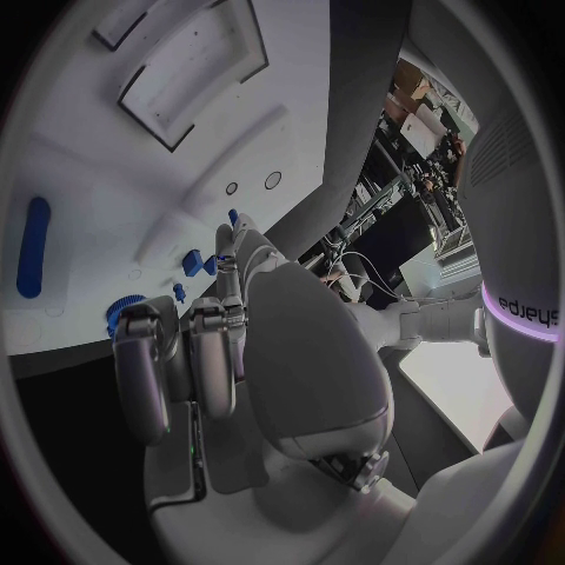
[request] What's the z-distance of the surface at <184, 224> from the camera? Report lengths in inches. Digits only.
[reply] 5
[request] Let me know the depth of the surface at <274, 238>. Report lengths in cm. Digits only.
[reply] 33
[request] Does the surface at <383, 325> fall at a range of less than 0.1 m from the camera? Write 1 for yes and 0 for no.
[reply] 0
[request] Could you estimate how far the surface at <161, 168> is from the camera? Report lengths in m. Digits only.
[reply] 0.08
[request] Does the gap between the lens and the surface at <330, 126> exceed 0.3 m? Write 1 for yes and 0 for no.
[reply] 0
